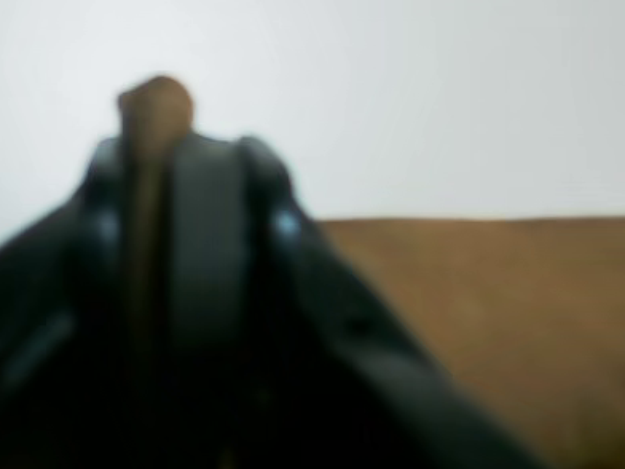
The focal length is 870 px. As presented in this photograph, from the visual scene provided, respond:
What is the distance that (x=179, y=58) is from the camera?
209 millimetres

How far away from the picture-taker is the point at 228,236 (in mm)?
104

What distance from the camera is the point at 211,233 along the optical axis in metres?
0.104

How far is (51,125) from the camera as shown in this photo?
0.637 feet

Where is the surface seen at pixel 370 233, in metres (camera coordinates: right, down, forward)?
(0.012, 0.000, 0.209)

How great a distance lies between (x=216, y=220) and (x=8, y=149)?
10.4 cm

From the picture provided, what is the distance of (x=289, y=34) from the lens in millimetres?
221

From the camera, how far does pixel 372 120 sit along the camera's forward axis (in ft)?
0.723

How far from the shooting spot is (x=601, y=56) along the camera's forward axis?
0.814ft

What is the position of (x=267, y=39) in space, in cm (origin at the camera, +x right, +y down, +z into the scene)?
(-1.2, -4.9, 21.8)

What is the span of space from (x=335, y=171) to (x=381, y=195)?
0.041 feet

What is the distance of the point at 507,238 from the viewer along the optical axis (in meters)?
0.218

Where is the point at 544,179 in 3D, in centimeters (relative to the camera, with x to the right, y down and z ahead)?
(5.6, -1.4, 23.0)

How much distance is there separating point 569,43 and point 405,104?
0.052 m

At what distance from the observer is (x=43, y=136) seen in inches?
7.60
